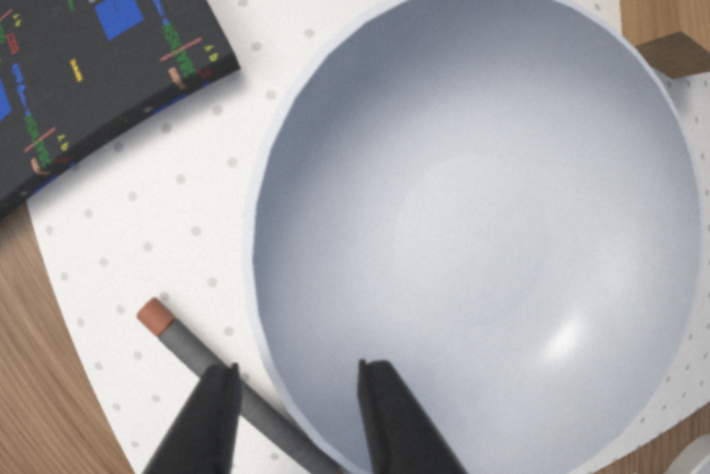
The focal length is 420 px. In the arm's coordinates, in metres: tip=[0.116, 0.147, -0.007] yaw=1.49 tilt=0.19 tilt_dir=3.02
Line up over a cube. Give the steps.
Cube: pixel (669, 25)
Where the gripper would land: (297, 337)
Offset right in the picture ≈ 0.170 m
Offset up in the picture ≈ 0.133 m
Picture right, in the arm's axes = (cos(yaw), sin(yaw)) = (cos(1.49), sin(1.49)) = (0.081, 0.997)
Picture up, in the arm's axes = (-sin(yaw), cos(yaw)) = (-0.997, 0.081)
Move = offset right × picture right + offset up × picture up = 0.170 × (0.081, 0.997) + 0.133 × (-0.997, 0.081) = (-0.119, 0.180) m
Target = tip + move = (0.116, 0.147) + (-0.119, 0.180) = (-0.003, 0.327) m
Length of the move = √((-0.119)² + 0.180²) = 0.216 m
Lined up before moving (within 0.02 m)? 0.216 ≥ 0.02, so no
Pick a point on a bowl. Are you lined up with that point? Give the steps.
Bowl: pixel (475, 229)
Where the gripper would land: (297, 337)
Offset right in the picture ≈ 0.074 m
Offset up in the picture ≈ 0.033 m
Picture right, in the arm's axes = (cos(yaw), sin(yaw)) = (cos(1.49), sin(1.49)) = (0.081, 0.997)
Picture up, in the arm's axes = (-sin(yaw), cos(yaw)) = (-0.997, 0.081)
Move = offset right × picture right + offset up × picture up = 0.074 × (0.081, 0.997) + 0.033 × (-0.997, 0.081) = (-0.027, 0.076) m
Target = tip + move = (0.116, 0.147) + (-0.027, 0.076) = (0.089, 0.223) m
Length of the move = √((-0.027)² + 0.076²) = 0.081 m
Lined up (within 0.02 m)? 0.081 ≥ 0.02, so no
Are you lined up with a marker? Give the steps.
Marker: pixel (252, 399)
Where the gripper would land: (297, 337)
Offset right in the picture ≈ -0.019 m
Offset up in the picture ≈ -0.035 m
Picture right, in the arm's axes = (cos(yaw), sin(yaw)) = (cos(1.49), sin(1.49)) = (0.081, 0.997)
Picture up, in the arm's axes = (-sin(yaw), cos(yaw)) = (-0.997, 0.081)
Move = offset right × picture right + offset up × picture up = -0.019 × (0.081, 0.997) + (-0.035) × (-0.997, 0.081) = (0.033, -0.022) m
Target = tip + move = (0.116, 0.147) + (0.033, -0.022) = (0.149, 0.125) m
Length of the move = √(0.033² + (-0.022)²) = 0.040 m
Lined up (within 0.02 m)? 0.040 ≥ 0.02, so no
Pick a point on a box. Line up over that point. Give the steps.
Box: pixel (26, 63)
Where the gripper would land: (297, 337)
Offset right in the picture ≈ -0.105 m
Offset up in the picture ≈ 0.109 m
Picture right, in the arm's axes = (cos(yaw), sin(yaw)) = (cos(1.49), sin(1.49)) = (0.081, 0.997)
Picture up, in the arm's axes = (-sin(yaw), cos(yaw)) = (-0.997, 0.081)
Move = offset right × picture right + offset up × picture up = -0.105 × (0.081, 0.997) + 0.109 × (-0.997, 0.081) = (-0.117, -0.096) m
Target = tip + move = (0.116, 0.147) + (-0.117, -0.096) = (-0.001, 0.051) m
Length of the move = √((-0.117)² + (-0.096)²) = 0.151 m
Lined up before moving (within 0.02 m)? 0.151 ≥ 0.02, so no
